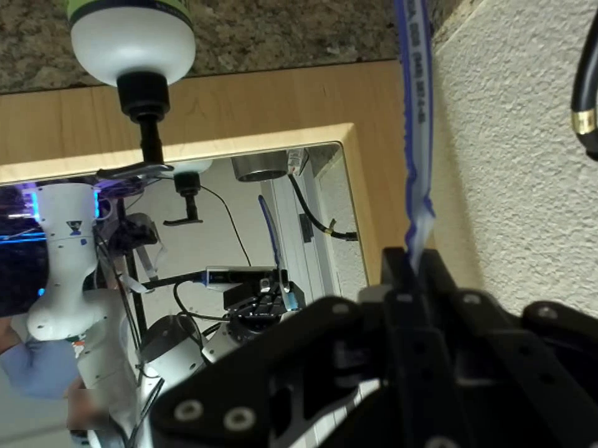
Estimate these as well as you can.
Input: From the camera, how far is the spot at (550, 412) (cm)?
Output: About 7.4 cm
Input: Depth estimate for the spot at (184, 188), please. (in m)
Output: About 0.517 m
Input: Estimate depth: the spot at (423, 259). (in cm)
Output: About 15.4 cm
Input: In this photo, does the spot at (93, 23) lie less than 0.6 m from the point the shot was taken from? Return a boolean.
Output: True
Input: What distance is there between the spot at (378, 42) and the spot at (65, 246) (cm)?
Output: About 109.4 cm
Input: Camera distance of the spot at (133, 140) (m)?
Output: About 0.385 m
